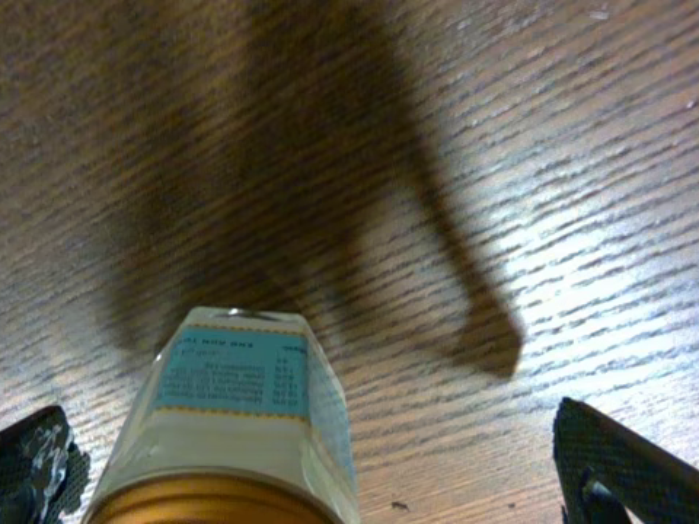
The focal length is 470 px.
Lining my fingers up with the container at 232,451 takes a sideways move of 0.3 in left.
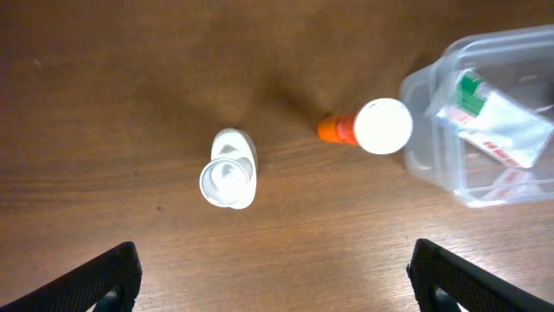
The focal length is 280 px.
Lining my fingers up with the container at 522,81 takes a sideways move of 10.9 in right.
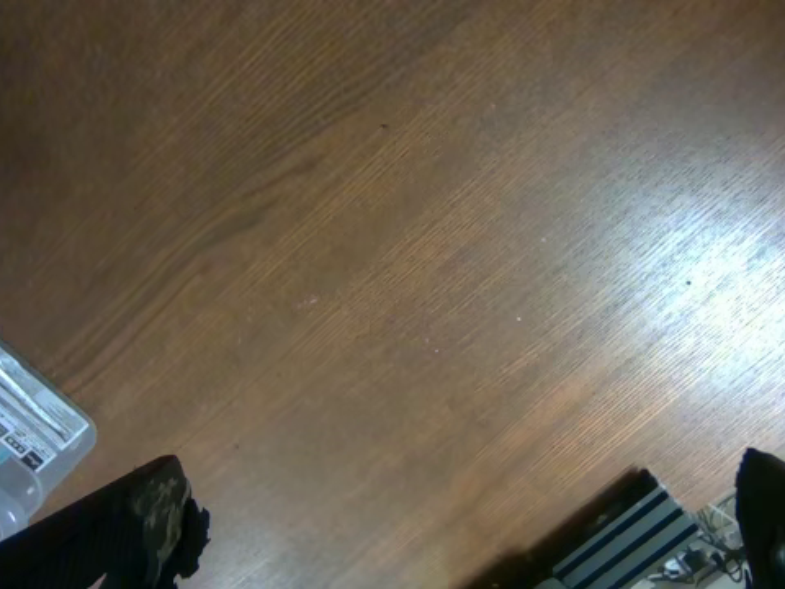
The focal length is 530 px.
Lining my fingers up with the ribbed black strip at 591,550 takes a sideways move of 4.3 in right.
